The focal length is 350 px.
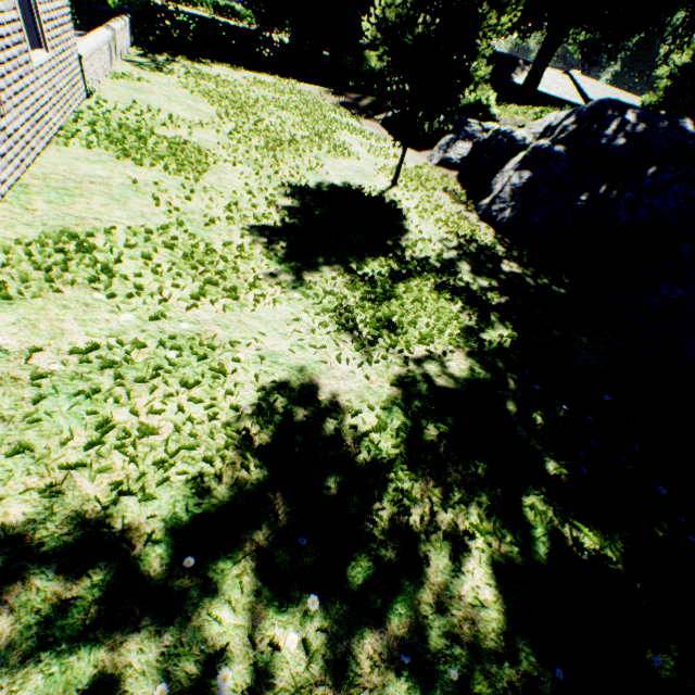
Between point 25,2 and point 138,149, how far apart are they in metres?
2.41

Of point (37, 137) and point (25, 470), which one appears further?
point (37, 137)

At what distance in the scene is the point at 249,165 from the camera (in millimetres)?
7520

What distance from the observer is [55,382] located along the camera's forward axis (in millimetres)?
2553

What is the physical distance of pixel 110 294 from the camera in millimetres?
3244

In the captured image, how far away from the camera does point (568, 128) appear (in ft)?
30.7

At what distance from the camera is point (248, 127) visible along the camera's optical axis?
9.73 metres

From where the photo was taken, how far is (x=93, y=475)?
7.12 feet

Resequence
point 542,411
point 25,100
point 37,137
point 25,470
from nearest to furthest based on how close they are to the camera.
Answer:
point 25,470 < point 542,411 < point 25,100 < point 37,137

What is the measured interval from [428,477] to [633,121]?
1097 cm

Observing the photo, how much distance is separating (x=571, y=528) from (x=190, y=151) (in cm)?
869

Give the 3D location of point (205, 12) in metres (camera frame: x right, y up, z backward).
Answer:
(-20.31, 48.02, -49.81)

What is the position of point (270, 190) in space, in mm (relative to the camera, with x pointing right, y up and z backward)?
(-1524, 3124, -6918)

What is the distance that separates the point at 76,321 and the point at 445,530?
3521 millimetres

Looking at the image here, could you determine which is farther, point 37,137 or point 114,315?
point 37,137

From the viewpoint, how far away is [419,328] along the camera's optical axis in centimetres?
469

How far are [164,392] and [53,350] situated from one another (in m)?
0.89

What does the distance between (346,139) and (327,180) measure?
180 inches

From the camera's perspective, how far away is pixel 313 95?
16.0m

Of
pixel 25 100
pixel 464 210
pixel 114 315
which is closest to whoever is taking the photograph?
pixel 114 315

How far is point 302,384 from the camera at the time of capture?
11.5ft

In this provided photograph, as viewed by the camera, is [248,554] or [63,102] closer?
[248,554]

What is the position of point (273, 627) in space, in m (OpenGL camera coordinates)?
(-0.44, -1.65, -2.05)
